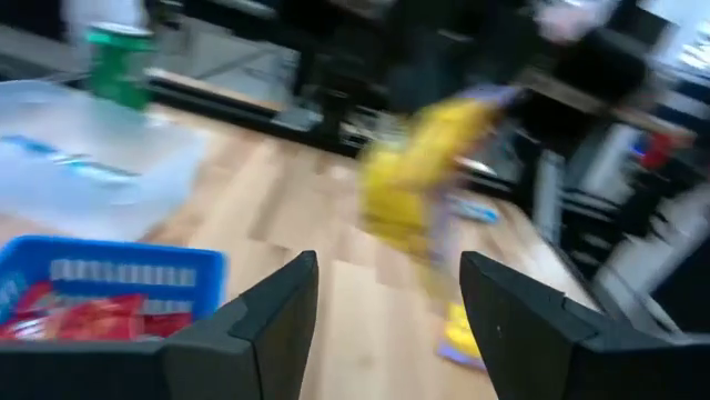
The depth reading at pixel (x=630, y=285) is 94.6 inches.
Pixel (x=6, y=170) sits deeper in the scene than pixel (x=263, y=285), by 7.1 inches.
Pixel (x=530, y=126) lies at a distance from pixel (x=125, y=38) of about 16.8 inches.
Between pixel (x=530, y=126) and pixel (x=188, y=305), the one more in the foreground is pixel (x=530, y=126).
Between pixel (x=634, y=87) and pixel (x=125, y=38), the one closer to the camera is pixel (x=634, y=87).
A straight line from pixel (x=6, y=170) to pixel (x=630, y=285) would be 120.3 inches long.
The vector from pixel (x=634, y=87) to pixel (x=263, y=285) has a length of 7.6 inches.
